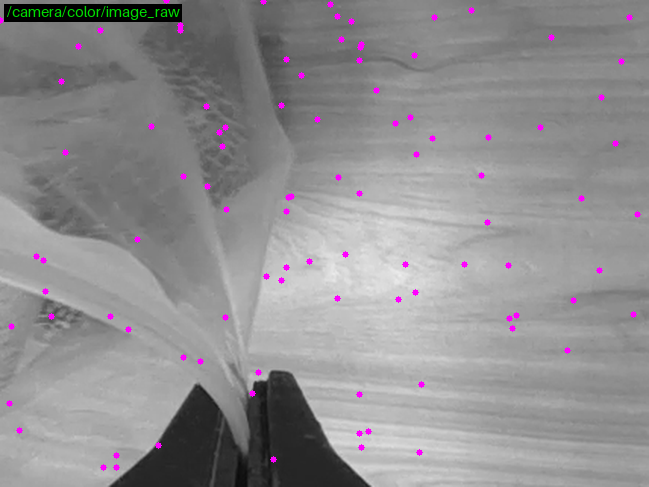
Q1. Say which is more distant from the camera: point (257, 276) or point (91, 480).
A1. Between point (257, 276) and point (91, 480), the object deeper in the scene is point (91, 480).

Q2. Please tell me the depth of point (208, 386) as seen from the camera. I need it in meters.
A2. The z-distance from the camera to point (208, 386) is 0.131 meters.

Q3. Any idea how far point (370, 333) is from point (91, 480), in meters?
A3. From point (370, 333) to point (91, 480) it is 0.181 meters.

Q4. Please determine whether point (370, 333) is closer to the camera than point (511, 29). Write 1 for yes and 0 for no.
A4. 0

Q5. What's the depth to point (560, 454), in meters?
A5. Looking through the camera, point (560, 454) is about 0.386 meters away.

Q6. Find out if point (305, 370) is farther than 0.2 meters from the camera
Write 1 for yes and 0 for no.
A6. 1

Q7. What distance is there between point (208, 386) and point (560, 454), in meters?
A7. In the real scene, point (208, 386) and point (560, 454) are separated by 0.283 meters, point to point.

